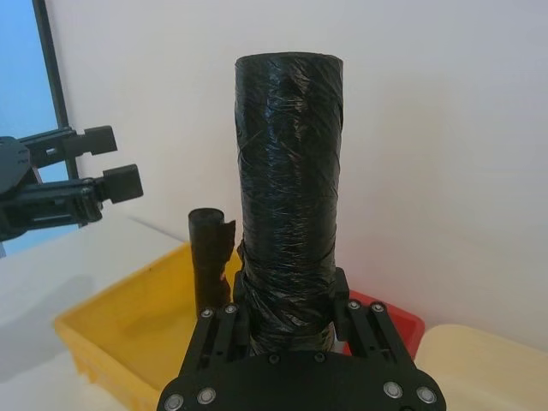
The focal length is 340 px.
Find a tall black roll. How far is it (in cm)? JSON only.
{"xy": [288, 92], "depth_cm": 11.7}
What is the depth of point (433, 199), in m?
0.407
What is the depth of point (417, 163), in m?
0.404
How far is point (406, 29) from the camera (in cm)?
36.4
